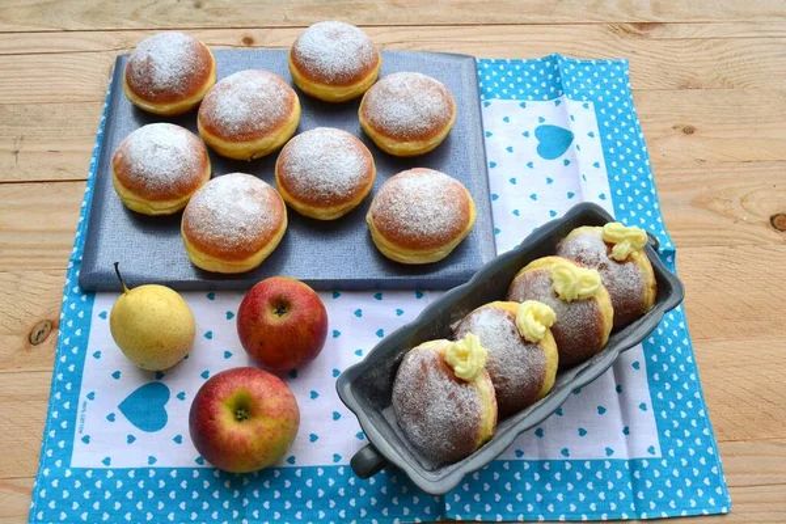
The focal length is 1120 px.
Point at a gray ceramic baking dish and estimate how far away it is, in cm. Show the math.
Pixel: (439, 321)
Endpoints: (350, 463), (651, 248)
Apparent span = √((651 - 350)² + (463 - 248)²) = 370 px
Real span ≈ 25.6 cm
Depth = focal length × real span / apparent span = 1120 × 25.6 / 370 = 77.5 cm
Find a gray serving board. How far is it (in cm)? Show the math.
Pixel: (303, 235)
Endpoints: (91, 227), (484, 168)
Apparent span = √((484 - 91)² + (227 - 168)²) = 397 px
Real span ≈ 31.4 cm
Depth = focal length × real span / apparent span = 1120 × 31.4 / 397 = 88.6 cm
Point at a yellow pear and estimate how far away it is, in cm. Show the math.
Pixel: (152, 325)
Endpoints: (115, 263), (181, 359)
Apparent span = √((181 - 115)² + (359 - 263)²) = 116 px
Real span ≈ 8.3 cm
Depth = focal length × real span / apparent span = 1120 × 8.3 / 116 = 80.1 cm
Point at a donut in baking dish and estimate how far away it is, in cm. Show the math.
Pixel: (446, 398)
Endpoints: (442, 339), (448, 461)
Apparent span = √((448 - 442)² + (461 - 339)²) = 122 px
Real span ≈ 8.1 cm
Depth = focal length × real span / apparent span = 1120 × 8.1 / 122 = 74.4 cm
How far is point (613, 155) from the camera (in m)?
0.965
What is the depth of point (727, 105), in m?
1.007
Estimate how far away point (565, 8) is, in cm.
107.1
